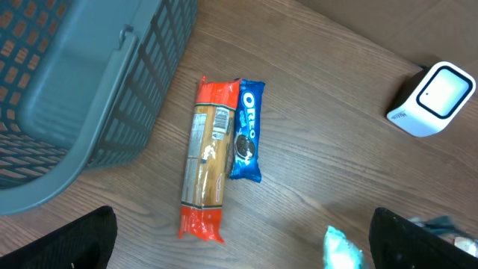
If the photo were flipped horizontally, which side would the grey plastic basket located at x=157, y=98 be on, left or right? Right
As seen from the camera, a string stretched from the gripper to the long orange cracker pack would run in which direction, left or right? Left
